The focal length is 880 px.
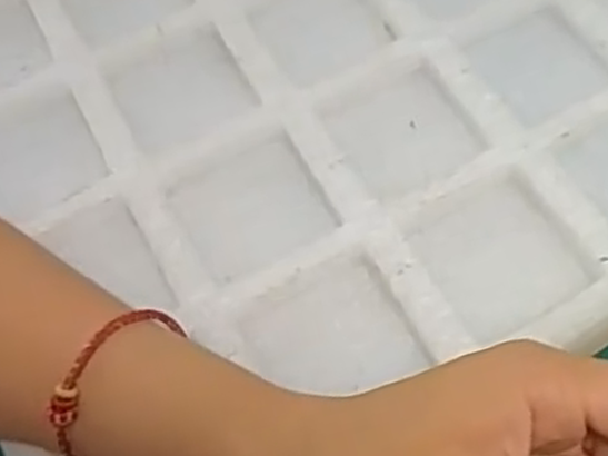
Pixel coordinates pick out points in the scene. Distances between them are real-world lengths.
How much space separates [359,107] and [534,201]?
8.3 centimetres

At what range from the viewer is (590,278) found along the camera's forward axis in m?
0.31

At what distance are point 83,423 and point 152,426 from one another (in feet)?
0.10

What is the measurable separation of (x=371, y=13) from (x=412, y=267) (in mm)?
135

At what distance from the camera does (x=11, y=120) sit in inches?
15.06

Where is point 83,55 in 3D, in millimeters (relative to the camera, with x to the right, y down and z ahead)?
(-96, -77, 392)

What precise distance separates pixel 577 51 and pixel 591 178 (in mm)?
56

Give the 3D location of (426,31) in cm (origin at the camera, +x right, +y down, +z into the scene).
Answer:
(5.3, -8.5, 37.3)

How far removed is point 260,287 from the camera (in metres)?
0.32

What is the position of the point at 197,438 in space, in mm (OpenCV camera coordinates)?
(-28, 55, 239)

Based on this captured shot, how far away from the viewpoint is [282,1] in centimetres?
39.9

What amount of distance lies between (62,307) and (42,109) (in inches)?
5.31

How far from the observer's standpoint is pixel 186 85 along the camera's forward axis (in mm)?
390

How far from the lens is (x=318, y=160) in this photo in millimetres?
340

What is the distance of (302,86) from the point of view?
14.40 inches

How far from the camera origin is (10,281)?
0.28 m

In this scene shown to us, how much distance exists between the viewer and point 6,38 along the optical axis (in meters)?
0.41

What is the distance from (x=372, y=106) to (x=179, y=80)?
8.9 centimetres
